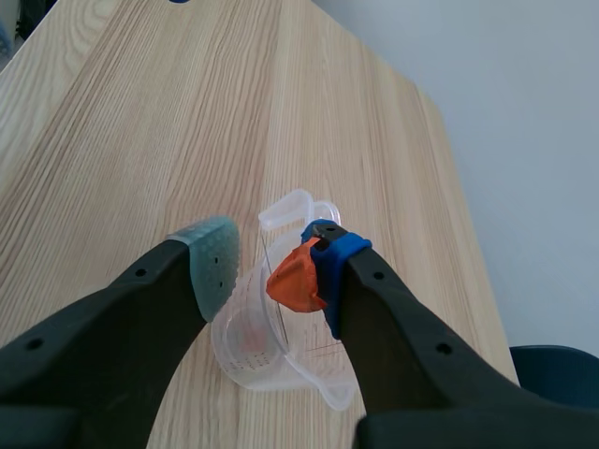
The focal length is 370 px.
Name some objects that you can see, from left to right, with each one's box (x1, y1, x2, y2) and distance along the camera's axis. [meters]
- dark blue object: [301, 220, 372, 340]; 0.101 m
- dark blue object: [510, 345, 599, 408]; 0.517 m

